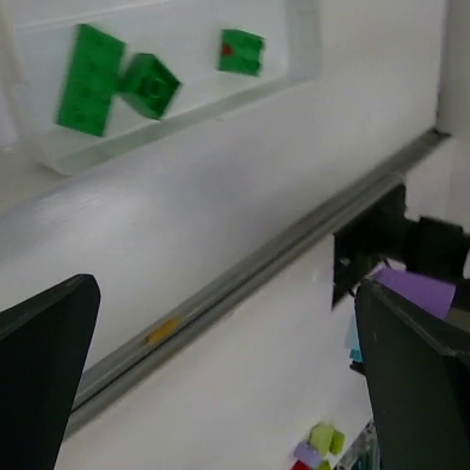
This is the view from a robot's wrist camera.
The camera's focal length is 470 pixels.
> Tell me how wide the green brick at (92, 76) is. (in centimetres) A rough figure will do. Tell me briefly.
The green brick at (92, 76) is roughly 3 cm across.
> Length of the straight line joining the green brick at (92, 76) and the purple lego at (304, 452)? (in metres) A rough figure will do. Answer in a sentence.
From the green brick at (92, 76) to the purple lego at (304, 452) it is 0.62 m.
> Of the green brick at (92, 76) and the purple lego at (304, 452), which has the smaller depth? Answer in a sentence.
Between the green brick at (92, 76) and the purple lego at (304, 452), the one that comes first in depth is the green brick.
